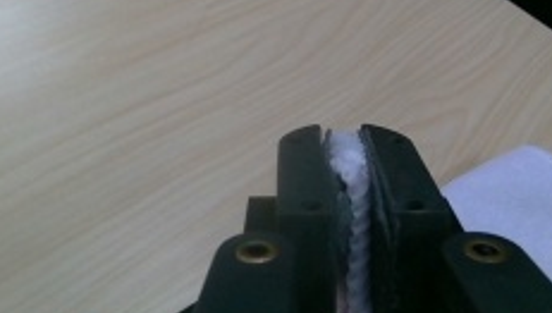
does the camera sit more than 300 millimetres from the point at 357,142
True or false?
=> False
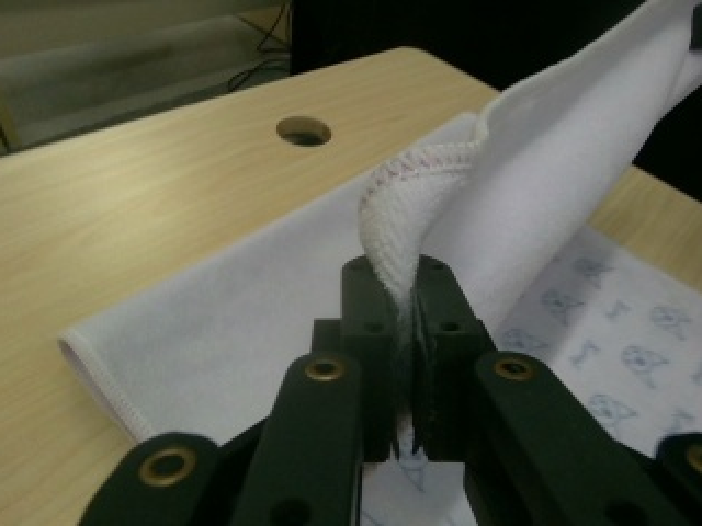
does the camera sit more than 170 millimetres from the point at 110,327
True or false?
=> True
